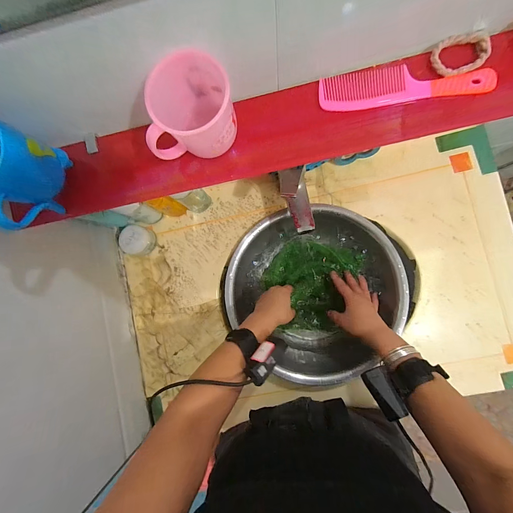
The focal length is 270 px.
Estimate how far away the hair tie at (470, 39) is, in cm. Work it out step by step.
Edges: (429, 60), (491, 47)
Actual size ≈ 7.4 cm
Size in pixels = √((491 - 429)² + (60 - 47)²) = 63 px
Distance from the camera = focal length · actual size / size in pixels = 270 · 7.4 / 63 = 31.7 cm
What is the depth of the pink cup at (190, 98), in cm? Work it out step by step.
Edges: (194, 49), (194, 155)
Actual size ≈ 11.9 cm
Size in pixels = 155 - 49 = 106 px
Distance from the camera = focal length · actual size / size in pixels = 270 · 11.9 / 106 = 30.3 cm
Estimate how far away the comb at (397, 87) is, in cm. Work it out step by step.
Edges: (318, 95), (495, 72)
Actual size ≈ 21.5 cm
Size in pixels = √((495 - 318)² + (95 - 72)²) = 178 px
Distance from the camera = focal length · actual size / size in pixels = 270 · 21.5 / 178 = 32.6 cm
